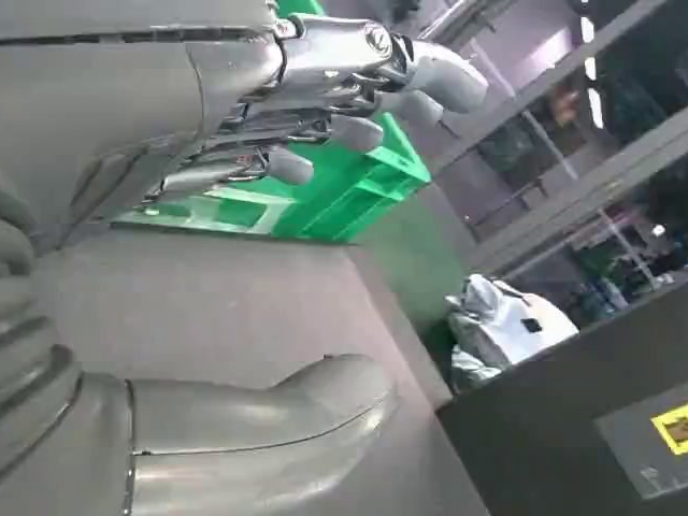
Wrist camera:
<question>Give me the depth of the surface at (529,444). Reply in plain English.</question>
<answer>From where the picture was taken, the surface at (529,444) is about 12.7 inches away.</answer>
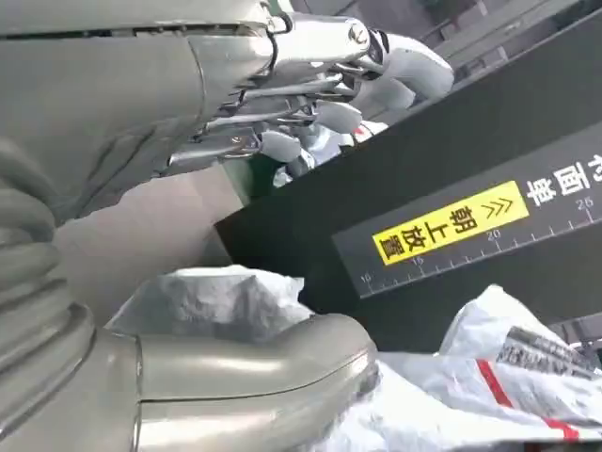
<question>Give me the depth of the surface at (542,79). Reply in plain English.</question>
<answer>From where the picture was taken, the surface at (542,79) is about 8.5 inches away.</answer>
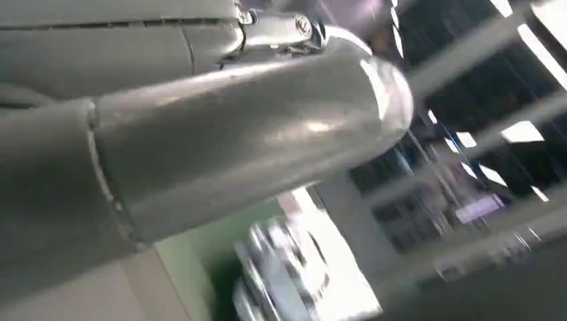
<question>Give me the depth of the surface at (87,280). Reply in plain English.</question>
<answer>From where the picture was taken, the surface at (87,280) is about 11.2 inches away.</answer>
